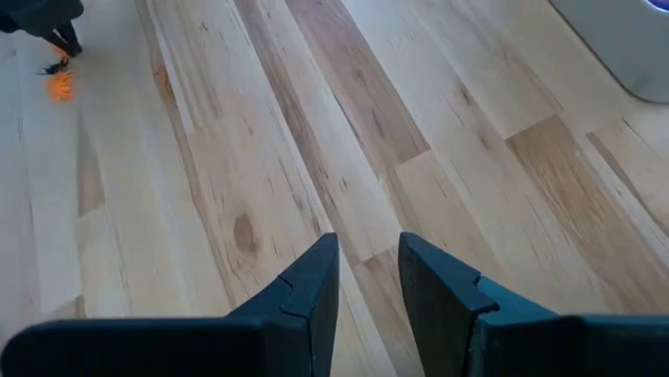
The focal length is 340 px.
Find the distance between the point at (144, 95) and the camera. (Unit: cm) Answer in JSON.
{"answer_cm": 32.5}
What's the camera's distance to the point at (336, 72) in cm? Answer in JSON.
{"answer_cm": 27.7}
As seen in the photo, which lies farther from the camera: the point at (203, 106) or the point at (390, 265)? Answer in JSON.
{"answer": "point at (203, 106)"}
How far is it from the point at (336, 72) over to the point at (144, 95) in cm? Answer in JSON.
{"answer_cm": 19.2}
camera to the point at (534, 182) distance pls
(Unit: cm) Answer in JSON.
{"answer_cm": 21.8}
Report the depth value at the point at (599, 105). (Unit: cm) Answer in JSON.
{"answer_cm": 21.9}
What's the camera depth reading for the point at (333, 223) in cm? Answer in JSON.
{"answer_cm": 24.4}
